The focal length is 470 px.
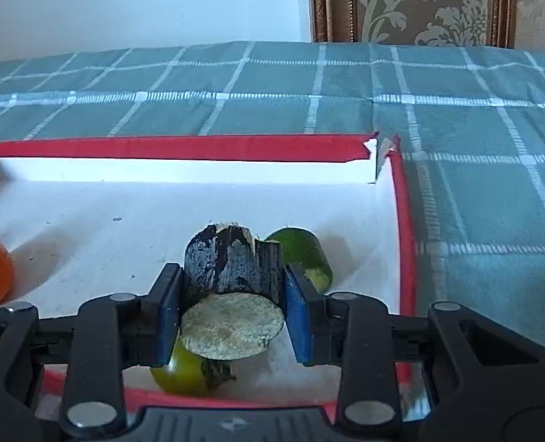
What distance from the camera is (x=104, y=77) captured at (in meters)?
0.533

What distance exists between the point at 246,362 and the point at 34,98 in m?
0.433

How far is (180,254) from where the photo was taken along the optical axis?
0.269 meters

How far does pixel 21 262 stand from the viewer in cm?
26.7

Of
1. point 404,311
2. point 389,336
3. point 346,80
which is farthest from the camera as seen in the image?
point 346,80

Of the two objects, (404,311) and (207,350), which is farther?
(404,311)

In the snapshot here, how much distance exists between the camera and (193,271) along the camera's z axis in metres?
0.132

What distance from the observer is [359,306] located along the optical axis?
0.310 feet

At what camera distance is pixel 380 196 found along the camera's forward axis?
0.964 ft

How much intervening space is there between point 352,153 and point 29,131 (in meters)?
0.321

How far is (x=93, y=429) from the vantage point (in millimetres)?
55

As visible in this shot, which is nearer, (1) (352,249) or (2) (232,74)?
(1) (352,249)

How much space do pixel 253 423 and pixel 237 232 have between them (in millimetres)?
84

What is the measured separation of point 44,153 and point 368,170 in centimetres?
24.1

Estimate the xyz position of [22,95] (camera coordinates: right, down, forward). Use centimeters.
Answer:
(-29.6, -14.4, 49.0)

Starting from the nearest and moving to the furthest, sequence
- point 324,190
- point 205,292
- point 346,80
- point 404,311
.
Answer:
point 205,292, point 404,311, point 324,190, point 346,80

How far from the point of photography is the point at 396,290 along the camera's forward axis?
226mm

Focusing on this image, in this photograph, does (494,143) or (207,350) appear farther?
(494,143)

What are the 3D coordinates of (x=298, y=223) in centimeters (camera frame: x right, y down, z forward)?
(1.5, 0.2, 28.5)

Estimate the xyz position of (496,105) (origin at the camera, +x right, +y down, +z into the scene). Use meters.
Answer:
(0.213, -0.102, 0.401)

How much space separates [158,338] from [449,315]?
2.35 inches

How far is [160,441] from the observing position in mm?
54

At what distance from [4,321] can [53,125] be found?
403mm
